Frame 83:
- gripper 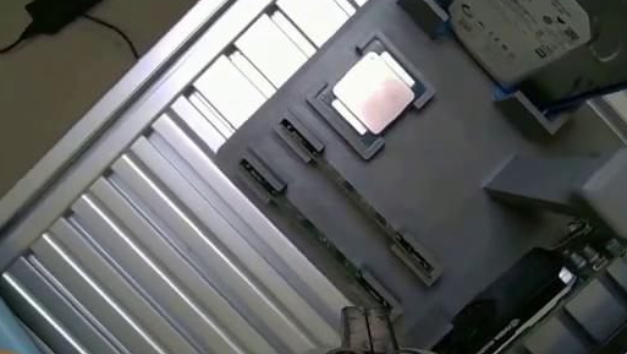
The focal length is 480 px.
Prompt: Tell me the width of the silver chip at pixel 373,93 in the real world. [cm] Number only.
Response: 4.2

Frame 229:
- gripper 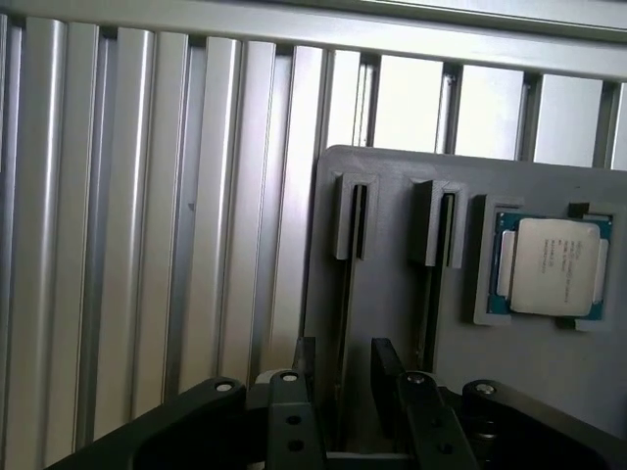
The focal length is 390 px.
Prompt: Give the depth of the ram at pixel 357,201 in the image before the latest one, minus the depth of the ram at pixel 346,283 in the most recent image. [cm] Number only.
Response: 15.3

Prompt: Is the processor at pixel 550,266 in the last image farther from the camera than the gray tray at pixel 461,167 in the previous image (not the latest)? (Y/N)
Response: N

